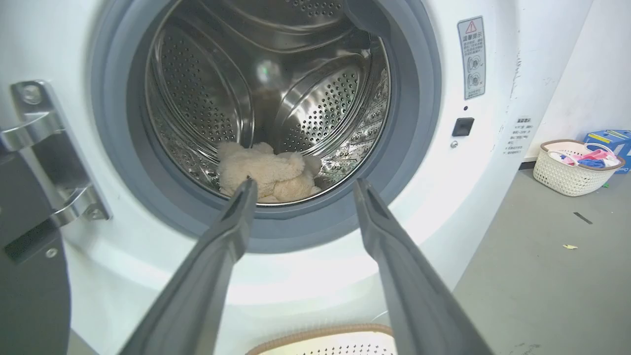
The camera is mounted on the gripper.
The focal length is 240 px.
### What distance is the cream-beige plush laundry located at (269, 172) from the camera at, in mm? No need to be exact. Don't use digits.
four hundred forty-one millimetres

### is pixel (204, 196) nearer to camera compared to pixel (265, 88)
yep

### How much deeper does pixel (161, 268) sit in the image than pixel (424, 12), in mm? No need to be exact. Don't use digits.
ninety-two millimetres

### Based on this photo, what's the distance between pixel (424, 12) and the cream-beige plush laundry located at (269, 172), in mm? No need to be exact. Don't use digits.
three hundred twenty-seven millimetres

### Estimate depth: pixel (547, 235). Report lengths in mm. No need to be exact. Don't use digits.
seven hundred sixty-four millimetres

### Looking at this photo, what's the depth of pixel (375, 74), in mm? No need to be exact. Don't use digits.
five hundred sixty-nine millimetres

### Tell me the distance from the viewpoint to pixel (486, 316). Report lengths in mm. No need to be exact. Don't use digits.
five hundred fifty-two millimetres

